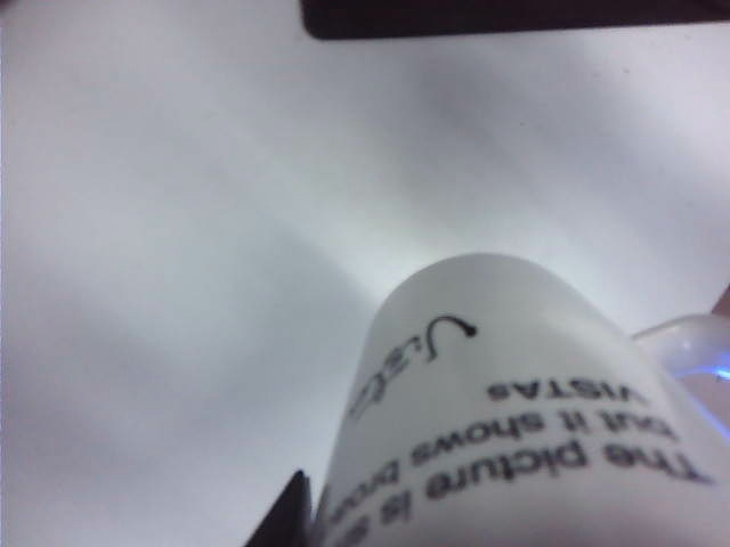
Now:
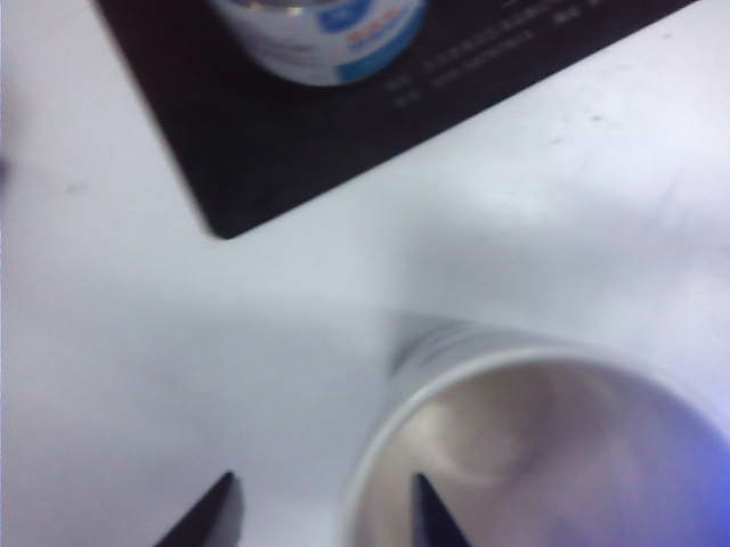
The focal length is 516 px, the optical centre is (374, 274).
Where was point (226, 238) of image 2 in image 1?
[311, 39]
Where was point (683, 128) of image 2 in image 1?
[674, 102]
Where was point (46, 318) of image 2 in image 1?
[111, 40]
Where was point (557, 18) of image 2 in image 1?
out of view
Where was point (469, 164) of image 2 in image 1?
[525, 64]
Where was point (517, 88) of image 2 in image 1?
[575, 23]
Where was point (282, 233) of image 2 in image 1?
[361, 54]
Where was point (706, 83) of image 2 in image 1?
[696, 78]
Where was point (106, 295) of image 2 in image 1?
[181, 43]
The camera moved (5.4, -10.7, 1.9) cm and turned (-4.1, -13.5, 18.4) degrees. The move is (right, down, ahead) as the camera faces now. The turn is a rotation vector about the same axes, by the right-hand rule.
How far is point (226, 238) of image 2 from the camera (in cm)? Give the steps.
In image 1: (311, 39)
Lens distortion: small
With the camera's turn undone = (311, 39) rotated by (4.1, 13.5, -18.4) degrees = (353, 12)
Parallax in y = 12 − 238 = -226 px
Pixels from centre = 12 − 274 = -262 px
Depth = (focal length × move down − pixels from centre × move ahead) / parallax = (516 × (-10.7) − (-262) × 1.9) / (-226) = (-5521.2 − (-497.8)) / (-226) = -5023.4 / (-226) = 22.2 cm
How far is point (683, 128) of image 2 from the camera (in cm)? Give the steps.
In image 1: (674, 102)
Lens distortion: small
With the camera's turn undone = (674, 102) rotated by (4.1, 13.5, -18.4) degrees = (781, -103)
Parallax in y = -103 − 128 = -231 px
Pixels from centre = -103 − 274 = -377 px
Depth = (focal length × move down − pixels from centre × move ahead) / parallax = (516 × (-10.7) − (-377) × 1.9) / (-231) = (-5521.2 − (-716.3)) / (-231) = -4804.9 / (-231) = 20.8 cm
